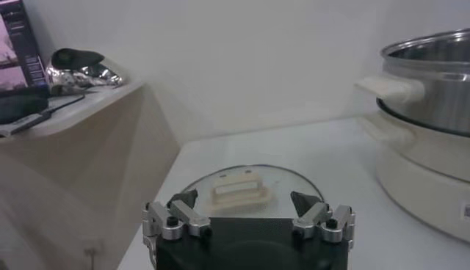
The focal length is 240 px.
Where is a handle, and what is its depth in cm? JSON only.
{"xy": [395, 89], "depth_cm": 27.2}
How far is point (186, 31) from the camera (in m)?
0.613
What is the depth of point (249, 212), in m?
0.412
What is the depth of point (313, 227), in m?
0.156
